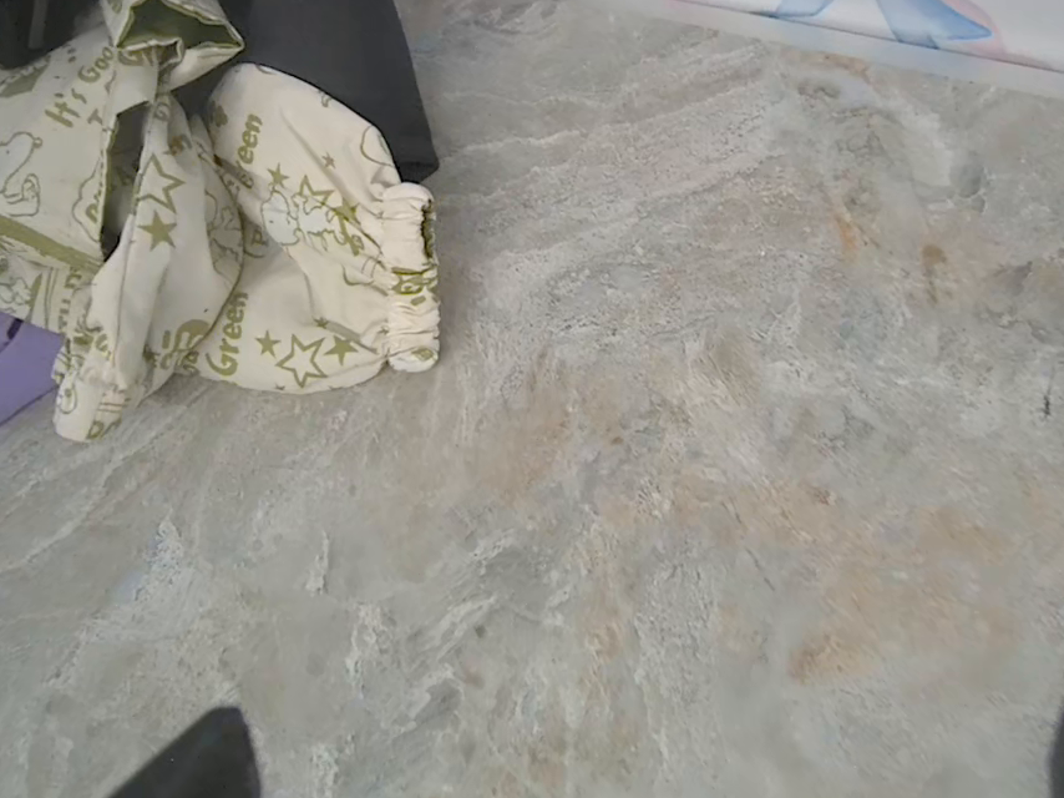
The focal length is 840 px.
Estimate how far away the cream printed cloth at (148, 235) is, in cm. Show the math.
Real span: about 17.2 cm
Opposite edges: (40, 324), (323, 93)
Span in the image = sqrt((323 - 40)^2 + (324 - 93)^2) = 365 px
Distance from the camera = focal length * real span / span in the image = 840 * 17.2 / 365 = 39.6 cm
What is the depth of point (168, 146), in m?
0.373
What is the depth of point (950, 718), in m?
0.316
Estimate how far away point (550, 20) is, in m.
0.496
